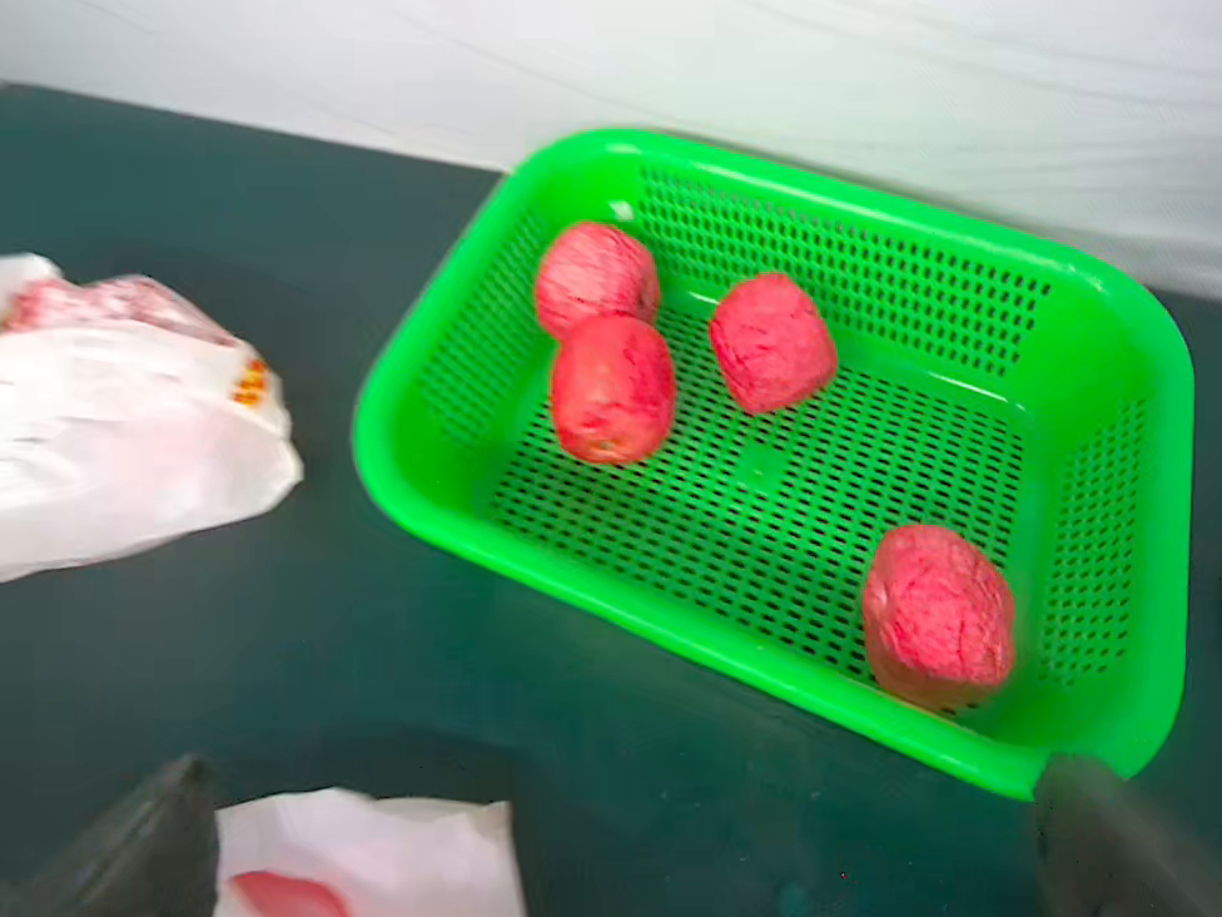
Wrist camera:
The green perforated plastic basket is roughly 37.8 centimeters across.
